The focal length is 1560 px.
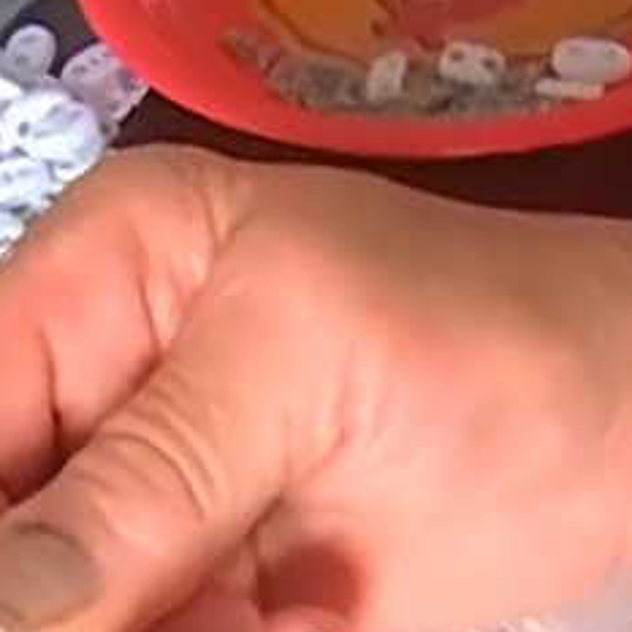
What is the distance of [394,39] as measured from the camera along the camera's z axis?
46.5cm

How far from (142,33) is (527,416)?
25.5 cm

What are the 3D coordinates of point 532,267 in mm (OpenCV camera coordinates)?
(31, -7, 223)

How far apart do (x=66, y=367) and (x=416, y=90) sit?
0.248 meters

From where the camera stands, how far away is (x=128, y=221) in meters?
0.216

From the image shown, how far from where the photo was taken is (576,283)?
0.225 meters

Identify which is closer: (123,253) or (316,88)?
(123,253)

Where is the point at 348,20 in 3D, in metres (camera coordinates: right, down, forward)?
(0.010, -0.090, 0.473)

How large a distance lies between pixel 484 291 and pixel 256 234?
0.032 meters

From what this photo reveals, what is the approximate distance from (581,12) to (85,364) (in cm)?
29.8

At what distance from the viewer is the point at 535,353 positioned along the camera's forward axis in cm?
21.2

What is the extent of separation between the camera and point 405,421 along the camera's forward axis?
0.680ft

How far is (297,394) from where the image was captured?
0.202 m

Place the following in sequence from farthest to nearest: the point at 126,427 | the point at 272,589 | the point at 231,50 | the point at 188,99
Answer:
the point at 231,50 → the point at 188,99 → the point at 272,589 → the point at 126,427

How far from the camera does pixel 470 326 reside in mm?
206

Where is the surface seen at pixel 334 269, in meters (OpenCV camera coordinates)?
(0.002, -0.006, 0.201)

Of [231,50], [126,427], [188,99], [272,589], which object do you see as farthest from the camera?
[231,50]

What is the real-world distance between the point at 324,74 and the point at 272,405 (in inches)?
10.33

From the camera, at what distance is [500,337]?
209mm

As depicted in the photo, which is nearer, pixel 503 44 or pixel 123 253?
pixel 123 253

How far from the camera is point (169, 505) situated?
0.196 metres

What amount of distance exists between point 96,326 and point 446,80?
0.252m
